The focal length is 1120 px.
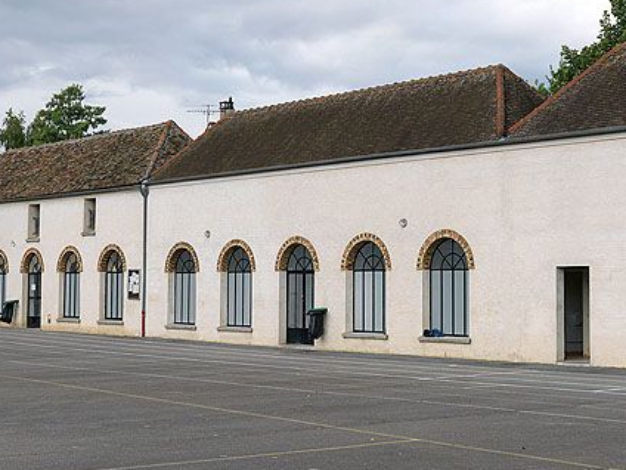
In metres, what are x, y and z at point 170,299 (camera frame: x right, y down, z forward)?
(-4.79, 2.15, 37.81)

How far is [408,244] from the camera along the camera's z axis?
29.6m

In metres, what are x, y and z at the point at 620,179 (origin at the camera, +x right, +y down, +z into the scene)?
(6.81, -1.23, 24.90)

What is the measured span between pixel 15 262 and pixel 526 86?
24.0 metres

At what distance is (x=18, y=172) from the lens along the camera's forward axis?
48.4 metres

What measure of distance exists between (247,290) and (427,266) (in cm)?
767

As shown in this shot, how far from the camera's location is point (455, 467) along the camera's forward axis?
1105cm

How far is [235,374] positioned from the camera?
74.4ft

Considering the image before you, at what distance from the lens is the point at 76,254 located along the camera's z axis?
4250 cm

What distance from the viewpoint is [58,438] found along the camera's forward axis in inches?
516

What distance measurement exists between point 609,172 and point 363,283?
8493mm

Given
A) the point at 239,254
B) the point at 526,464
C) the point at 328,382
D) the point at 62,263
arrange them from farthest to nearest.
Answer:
1. the point at 62,263
2. the point at 239,254
3. the point at 328,382
4. the point at 526,464

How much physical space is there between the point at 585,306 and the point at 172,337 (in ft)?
48.7

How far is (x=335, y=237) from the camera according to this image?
31669mm

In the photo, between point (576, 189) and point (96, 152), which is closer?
point (576, 189)

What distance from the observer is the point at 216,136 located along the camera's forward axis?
38891mm

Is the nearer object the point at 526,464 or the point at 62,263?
the point at 526,464

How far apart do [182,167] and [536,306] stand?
1564 cm

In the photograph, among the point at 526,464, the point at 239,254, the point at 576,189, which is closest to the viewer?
the point at 526,464

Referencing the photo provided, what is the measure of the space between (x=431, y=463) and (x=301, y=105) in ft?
85.0

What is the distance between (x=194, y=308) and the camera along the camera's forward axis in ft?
122

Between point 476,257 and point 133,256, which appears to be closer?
point 476,257

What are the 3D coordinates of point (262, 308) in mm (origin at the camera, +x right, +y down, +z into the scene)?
(-1540, 2200, 34016)
